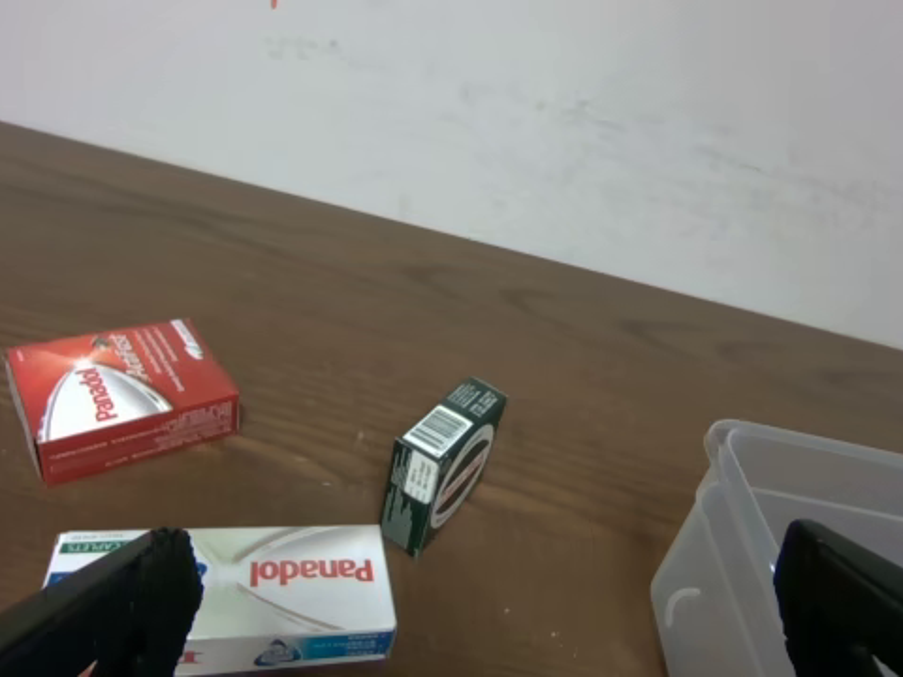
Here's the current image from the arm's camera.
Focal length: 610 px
<question>Locate the white box @ (294, 580) first; is the red box @ (123, 392) on its left or right side in the image?</question>
<answer>Left.</answer>
<question>Which vertical direction in the frame gets the white box @ (294, 580) over to the red box @ (123, 392)?</question>
<answer>Up.</answer>
<question>The small dark green box @ (441, 452) won't move. To reach it, does the white box @ (294, 580) go up or down in the image?</question>
<answer>Up.</answer>
<question>Would moving the gripper to the right take it away from the small dark green box @ (441, 452)?</question>
<answer>Yes.</answer>
